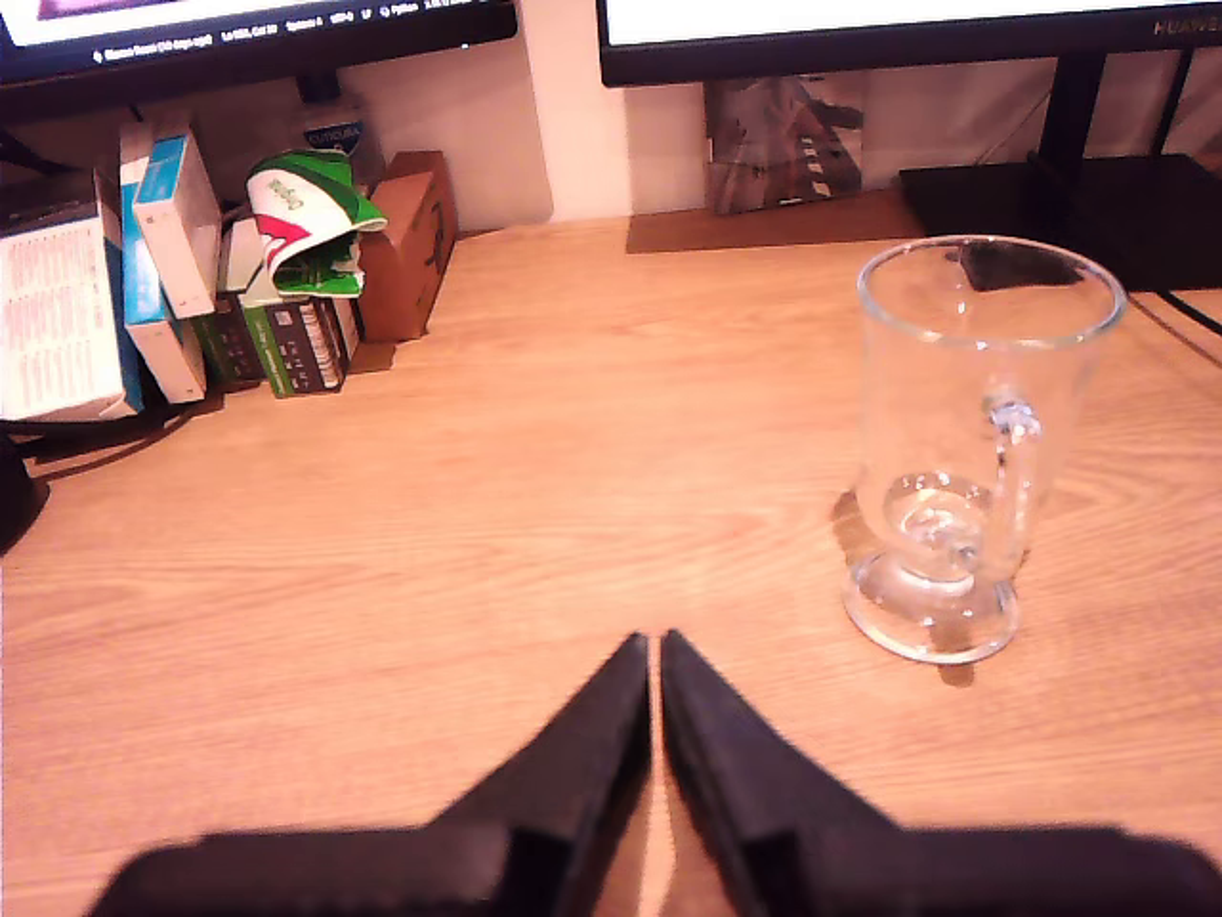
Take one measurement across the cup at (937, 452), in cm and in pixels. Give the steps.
Real span ≈ 12.7 cm
Edge pixels: (875, 640), (1009, 240)
Span in pixels = √((1009 - 875)² + (640 - 240)²) = 422 px
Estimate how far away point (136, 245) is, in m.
0.396
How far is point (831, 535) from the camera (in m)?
0.318
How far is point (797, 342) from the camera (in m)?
0.434
